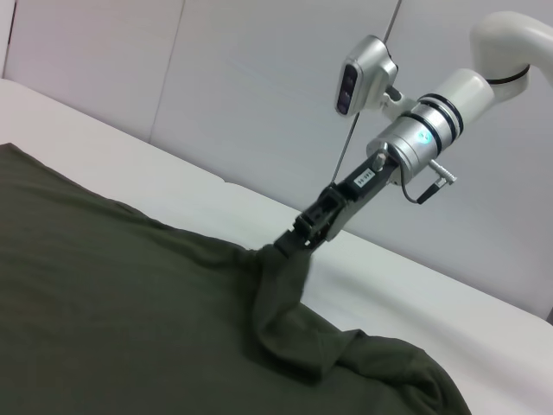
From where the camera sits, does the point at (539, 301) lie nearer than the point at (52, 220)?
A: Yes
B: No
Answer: B
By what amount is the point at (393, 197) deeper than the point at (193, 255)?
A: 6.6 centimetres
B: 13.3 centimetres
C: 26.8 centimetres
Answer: C
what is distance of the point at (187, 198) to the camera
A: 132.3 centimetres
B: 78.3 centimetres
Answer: B
